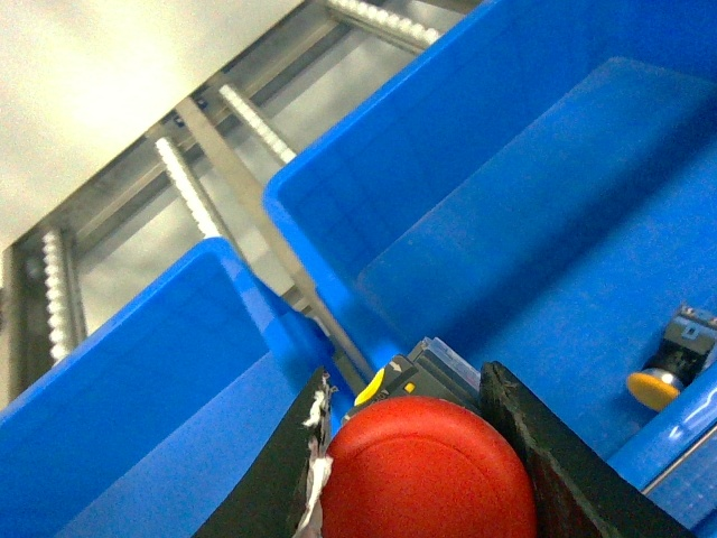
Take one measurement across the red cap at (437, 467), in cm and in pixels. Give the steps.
Real size ≈ 3.2 cm
Endpoints: (333, 467), (522, 467)
Size in the image = 522 - 333 = 189 px
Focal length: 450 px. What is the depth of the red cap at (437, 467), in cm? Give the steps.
Depth = focal length * real size / size in the image = 450 * 3.2 / 189 = 7.6 cm
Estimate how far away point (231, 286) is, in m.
0.407
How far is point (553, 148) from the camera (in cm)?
48.3
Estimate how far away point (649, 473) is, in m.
0.179
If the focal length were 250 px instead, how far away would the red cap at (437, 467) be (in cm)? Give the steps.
Depth = focal length * real size / size in the image = 250 * 3.2 / 189 = 4.2 cm
